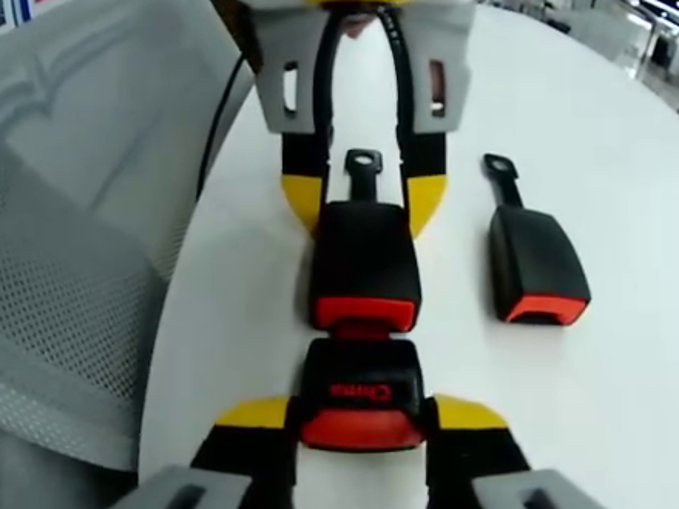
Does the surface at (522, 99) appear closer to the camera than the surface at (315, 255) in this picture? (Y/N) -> N
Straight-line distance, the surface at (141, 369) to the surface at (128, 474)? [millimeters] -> Taking depth into account, the surface at (141, 369) and the surface at (128, 474) are 68 mm apart.
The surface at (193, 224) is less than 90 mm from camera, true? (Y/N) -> N
